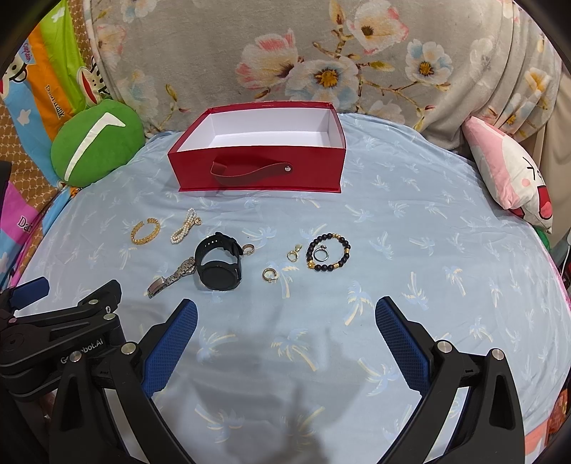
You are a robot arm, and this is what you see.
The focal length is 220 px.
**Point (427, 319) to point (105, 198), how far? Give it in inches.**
27.6 inches.

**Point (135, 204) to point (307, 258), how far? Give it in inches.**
14.9 inches.

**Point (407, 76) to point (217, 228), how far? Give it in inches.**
25.9 inches.

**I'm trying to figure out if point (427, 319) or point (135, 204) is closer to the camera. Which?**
Point (427, 319).

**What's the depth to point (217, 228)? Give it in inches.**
13.2 inches.

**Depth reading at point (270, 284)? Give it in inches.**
10.6 inches.

